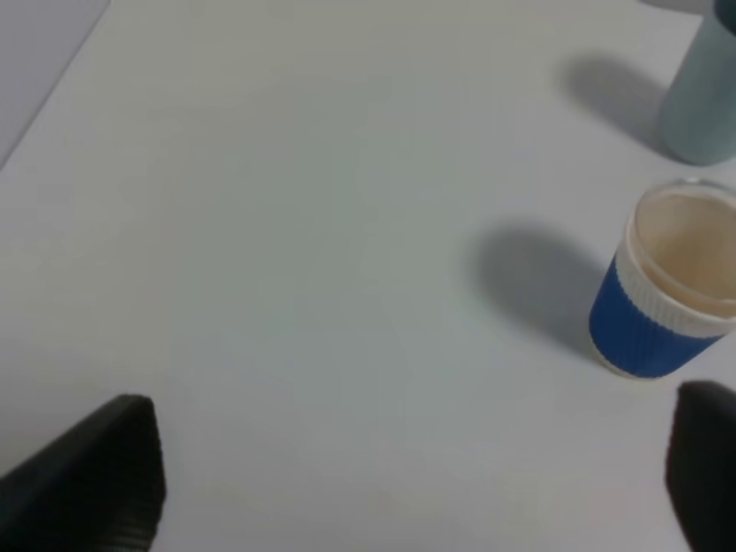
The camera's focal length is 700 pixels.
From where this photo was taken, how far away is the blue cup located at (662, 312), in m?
0.366 metres
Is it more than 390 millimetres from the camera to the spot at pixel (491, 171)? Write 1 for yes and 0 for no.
1
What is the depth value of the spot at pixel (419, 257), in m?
0.487 metres
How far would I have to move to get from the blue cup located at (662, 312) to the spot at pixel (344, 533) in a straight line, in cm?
20.5 centimetres
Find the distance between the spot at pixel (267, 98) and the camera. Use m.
0.579 metres
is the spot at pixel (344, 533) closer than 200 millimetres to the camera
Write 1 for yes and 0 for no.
0
